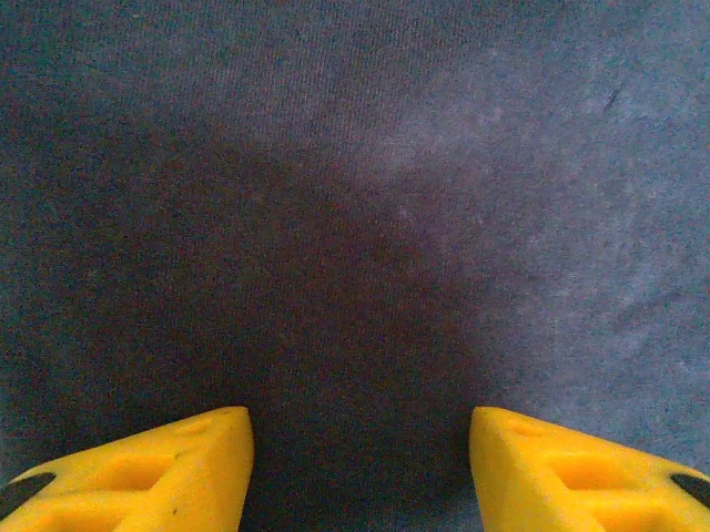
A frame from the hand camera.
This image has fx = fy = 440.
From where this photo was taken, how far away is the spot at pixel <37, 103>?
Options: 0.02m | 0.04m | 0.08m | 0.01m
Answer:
0.08m
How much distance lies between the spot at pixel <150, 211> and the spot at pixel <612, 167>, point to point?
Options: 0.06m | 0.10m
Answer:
0.10m
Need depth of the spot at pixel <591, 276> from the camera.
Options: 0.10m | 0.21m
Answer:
0.10m
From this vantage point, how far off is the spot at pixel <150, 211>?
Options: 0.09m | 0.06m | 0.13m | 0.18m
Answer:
0.09m
